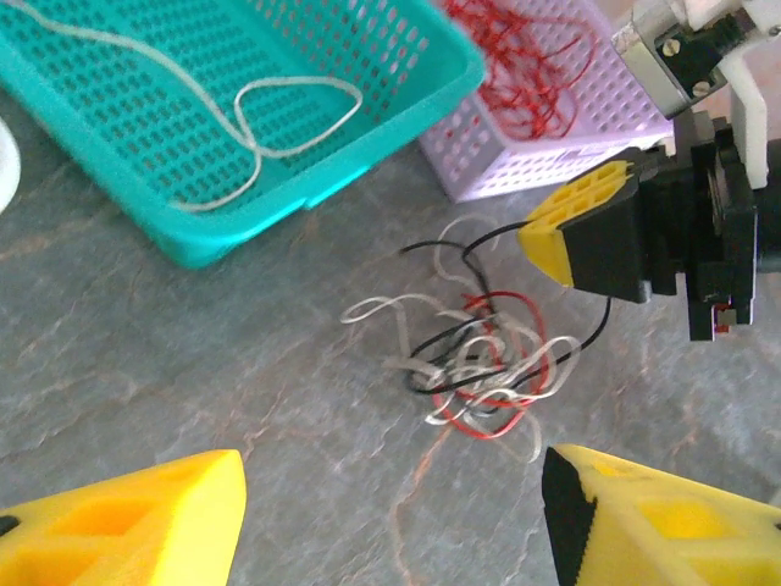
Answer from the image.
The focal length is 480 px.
how should u move the fingers to reach the teal basket at x=342, y=171 (side, height, depth)
=> 1.0 inches to the left, 0.9 inches up and 6.6 inches forward.
